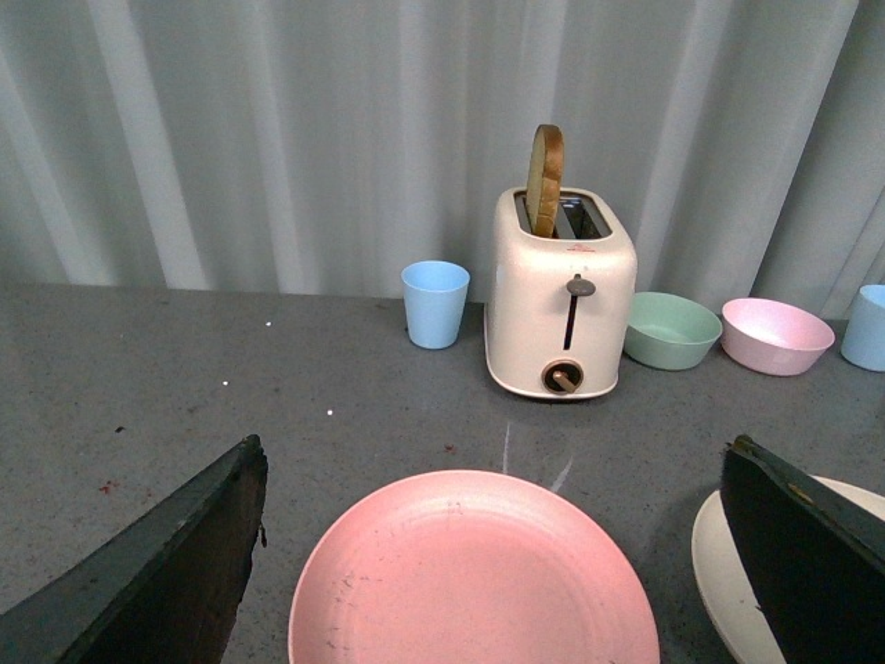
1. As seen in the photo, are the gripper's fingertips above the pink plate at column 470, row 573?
yes
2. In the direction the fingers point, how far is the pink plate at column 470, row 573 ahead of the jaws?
183mm
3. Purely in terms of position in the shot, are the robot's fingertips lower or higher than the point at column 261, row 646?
higher
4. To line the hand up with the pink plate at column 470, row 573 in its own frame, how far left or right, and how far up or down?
right by 12mm and down by 276mm
